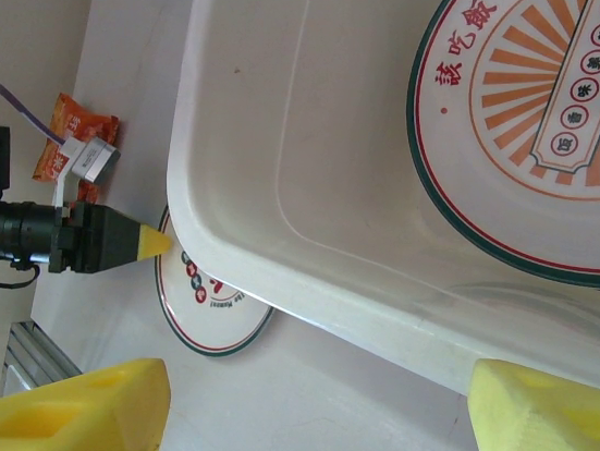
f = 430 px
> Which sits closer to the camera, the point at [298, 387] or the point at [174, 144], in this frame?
the point at [174, 144]
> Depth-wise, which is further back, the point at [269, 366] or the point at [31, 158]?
the point at [31, 158]
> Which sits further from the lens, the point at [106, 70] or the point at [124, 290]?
the point at [106, 70]
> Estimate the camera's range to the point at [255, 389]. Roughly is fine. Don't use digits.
thirty-seven centimetres
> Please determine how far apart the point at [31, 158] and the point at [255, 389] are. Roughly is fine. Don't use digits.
fifty-five centimetres
